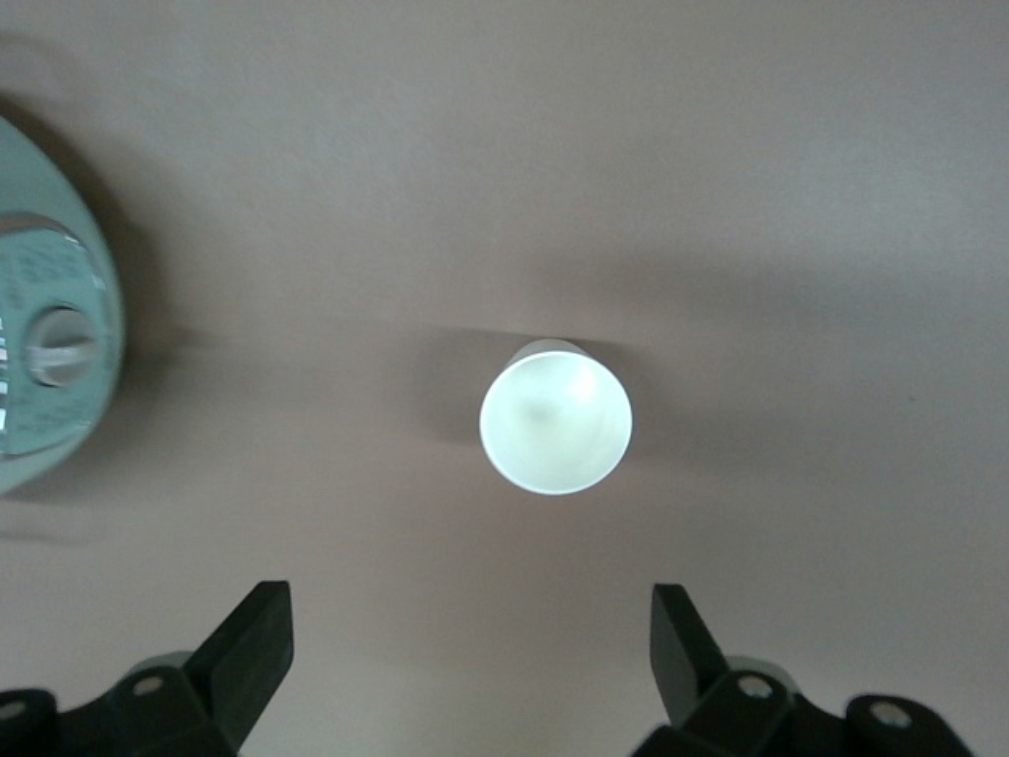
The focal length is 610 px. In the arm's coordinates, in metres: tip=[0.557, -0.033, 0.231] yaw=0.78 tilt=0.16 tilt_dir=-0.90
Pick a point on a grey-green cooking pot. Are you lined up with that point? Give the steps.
Grey-green cooking pot: pixel (40, 363)
Going straight down, the gripper lands at: (494, 433)
Gap right in the image ~ -0.216 m
Gap up in the image ~ 0.043 m
Image right, in the arm's axes = (cos(yaw), sin(yaw)) = (cos(0.78), sin(0.78)) = (0.711, 0.703)
Image up, in the arm's axes = (-sin(yaw), cos(yaw)) = (-0.703, 0.711)
Move = gap right * image right + gap up * image up = -0.216 * (0.711, 0.703) + 0.043 * (-0.703, 0.711) = (-0.184, -0.121) m
New position = tip + move = (0.557, -0.033) + (-0.184, -0.121) = (0.373, -0.154) m
Distance to move = sqrt((-0.184)**2 + (-0.121)**2) = 0.220 m
Lined up (within 0.02 m)? 0.220 >= 0.02, so no
